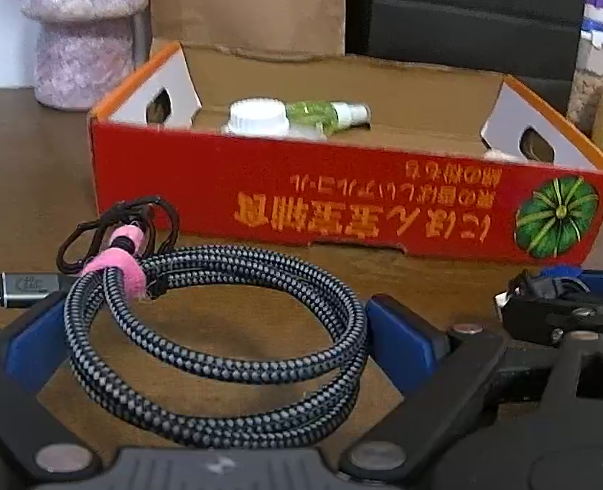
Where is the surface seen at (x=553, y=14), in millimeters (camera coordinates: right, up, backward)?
(282, 234, -496)

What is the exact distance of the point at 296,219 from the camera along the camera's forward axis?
1.029 ft

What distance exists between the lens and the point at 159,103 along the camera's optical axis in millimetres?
407

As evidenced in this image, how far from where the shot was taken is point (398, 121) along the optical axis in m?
0.509

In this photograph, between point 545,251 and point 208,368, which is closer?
point 208,368

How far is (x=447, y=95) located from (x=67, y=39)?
0.375m

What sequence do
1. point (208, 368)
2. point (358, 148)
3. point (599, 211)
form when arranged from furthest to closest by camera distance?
point (599, 211)
point (358, 148)
point (208, 368)

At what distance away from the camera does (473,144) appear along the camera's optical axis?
0.507 m

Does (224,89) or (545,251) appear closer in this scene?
(545,251)

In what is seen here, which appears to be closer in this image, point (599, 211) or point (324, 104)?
point (599, 211)

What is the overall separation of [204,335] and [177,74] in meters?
0.285

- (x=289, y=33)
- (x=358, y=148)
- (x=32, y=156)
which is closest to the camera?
(x=358, y=148)

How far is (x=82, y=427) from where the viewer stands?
0.636 ft

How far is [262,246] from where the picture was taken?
0.324m

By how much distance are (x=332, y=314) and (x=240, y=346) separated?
10.6cm

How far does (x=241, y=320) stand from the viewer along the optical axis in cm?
26.6

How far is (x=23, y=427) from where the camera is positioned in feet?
0.212

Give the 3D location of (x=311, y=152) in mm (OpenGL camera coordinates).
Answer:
(6, 50, -288)

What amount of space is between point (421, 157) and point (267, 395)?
0.151 m

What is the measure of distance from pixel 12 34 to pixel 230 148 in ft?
1.442

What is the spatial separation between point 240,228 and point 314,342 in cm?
9.4

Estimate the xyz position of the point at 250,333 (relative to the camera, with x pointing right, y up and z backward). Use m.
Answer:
(-0.024, -0.043, -0.258)

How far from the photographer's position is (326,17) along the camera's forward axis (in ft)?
1.683
